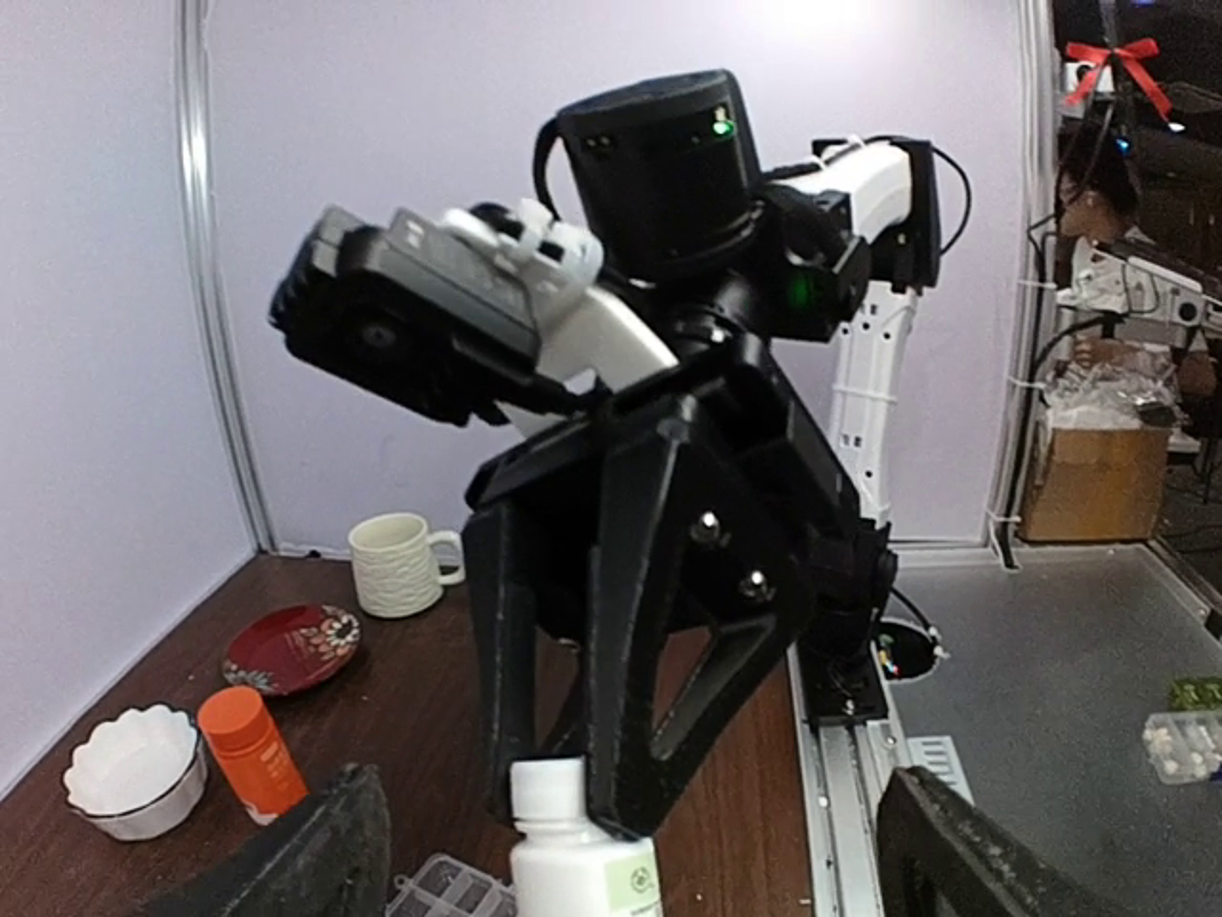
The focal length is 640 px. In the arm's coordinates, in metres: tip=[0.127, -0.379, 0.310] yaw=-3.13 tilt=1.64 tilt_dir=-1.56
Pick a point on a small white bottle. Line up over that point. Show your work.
Small white bottle: at (569, 868)
Where the gripper would land: (643, 893)
Error right in the picture ≈ -0.013 m
Error up in the picture ≈ 0.003 m
Picture right, in the arm's axes = (cos(yaw), sin(yaw)) = (cos(-3.13), sin(-3.13)) = (-1.000, -0.012)
Picture up, in the arm's axes = (-sin(yaw), cos(yaw)) = (0.012, -1.000)
Move = error right × picture right + error up × picture up = -0.013 × (-1.000, -0.012) + 0.003 × (0.012, -1.000) = (0.013, -0.003) m
Target = tip + move = (0.127, -0.379) + (0.013, -0.003) = (0.140, -0.382) m
Distance to move = √(0.013² + (-0.003)²) = 0.013 m
Lined up before the move (within 0.02 m)? 0.013 < 0.02, so yes
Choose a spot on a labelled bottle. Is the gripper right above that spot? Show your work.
Labelled bottle: at (239, 730)
Where the gripper would land: (643, 893)
Error right in the picture ≈ -0.278 m
Error up in the picture ≈ 0.202 m
Picture right, in the arm's axes = (cos(yaw), sin(yaw)) = (cos(-3.13), sin(-3.13)) = (-1.000, -0.012)
Picture up, in the arm's axes = (-sin(yaw), cos(yaw)) = (0.012, -1.000)
Move = error right × picture right + error up × picture up = -0.278 × (-1.000, -0.012) + 0.202 × (0.012, -1.000) = (0.280, -0.199) m
Target = tip + move = (0.127, -0.379) + (0.280, -0.199) = (0.407, -0.578) m
Distance to move = √(0.280² + (-0.199)²) = 0.344 m
Lined up (within 0.02 m)? 0.344 ≥ 0.02, so no
